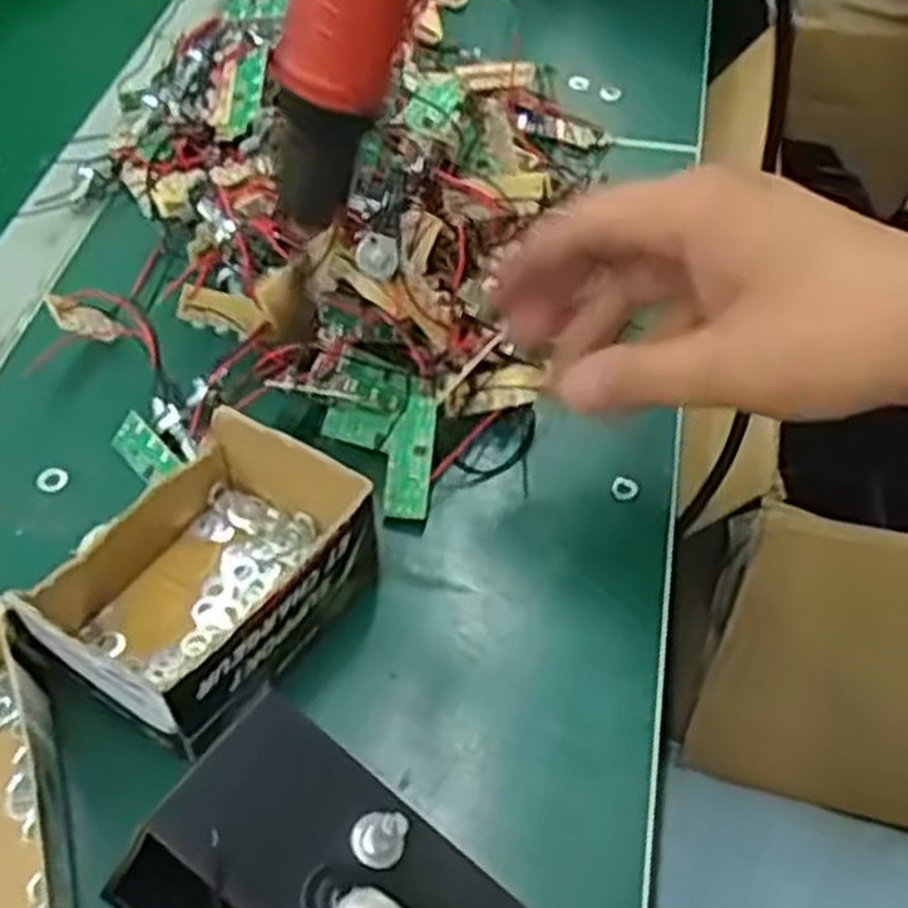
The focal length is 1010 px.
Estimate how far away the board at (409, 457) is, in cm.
39.8
